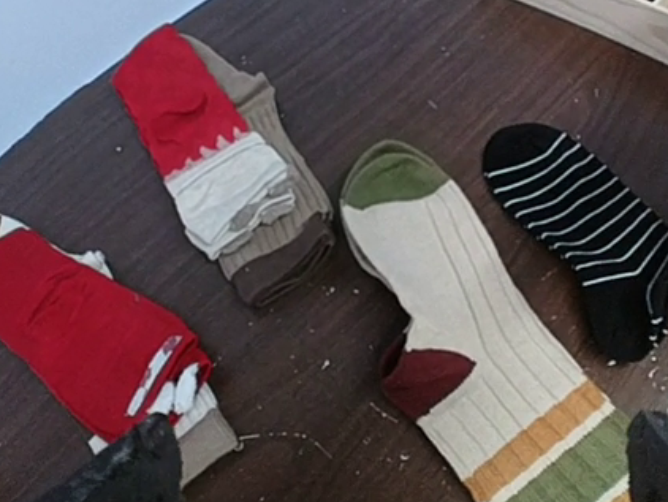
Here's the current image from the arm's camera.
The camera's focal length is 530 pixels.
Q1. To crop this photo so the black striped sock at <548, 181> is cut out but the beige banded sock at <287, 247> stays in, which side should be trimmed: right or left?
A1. right

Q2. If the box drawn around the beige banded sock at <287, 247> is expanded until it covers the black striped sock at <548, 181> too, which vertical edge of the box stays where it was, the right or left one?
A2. left

